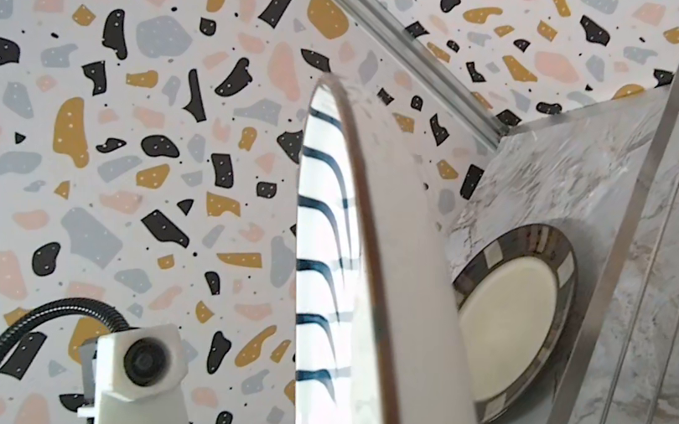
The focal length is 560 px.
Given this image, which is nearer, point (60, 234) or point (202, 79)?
point (60, 234)

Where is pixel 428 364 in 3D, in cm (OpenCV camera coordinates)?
(1.1, 1.8, 6.9)

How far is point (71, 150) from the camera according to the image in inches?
29.67

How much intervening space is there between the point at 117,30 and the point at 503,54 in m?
0.48

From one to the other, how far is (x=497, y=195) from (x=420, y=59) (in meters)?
0.24

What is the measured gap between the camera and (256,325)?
801mm

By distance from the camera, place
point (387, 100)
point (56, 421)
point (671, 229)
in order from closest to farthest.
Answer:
point (671, 229) → point (56, 421) → point (387, 100)

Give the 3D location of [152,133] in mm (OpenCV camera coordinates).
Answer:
(-223, -91, 778)

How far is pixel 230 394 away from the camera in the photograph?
2.585 feet

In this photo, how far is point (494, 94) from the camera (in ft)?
2.74

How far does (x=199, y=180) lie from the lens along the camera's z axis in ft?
2.60

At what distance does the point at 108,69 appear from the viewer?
0.77 m

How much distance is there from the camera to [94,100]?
0.76m

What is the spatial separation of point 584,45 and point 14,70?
0.66 metres

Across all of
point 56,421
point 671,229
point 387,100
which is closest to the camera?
point 671,229

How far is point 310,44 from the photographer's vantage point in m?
0.83

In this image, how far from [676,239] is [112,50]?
0.68 meters

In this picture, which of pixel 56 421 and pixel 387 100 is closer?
pixel 56 421

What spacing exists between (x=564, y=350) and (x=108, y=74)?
61.8 cm

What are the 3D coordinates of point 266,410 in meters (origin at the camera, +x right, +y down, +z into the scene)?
(-0.091, 0.253, 0.799)

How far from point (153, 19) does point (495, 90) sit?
464mm

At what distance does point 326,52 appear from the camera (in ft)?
2.75
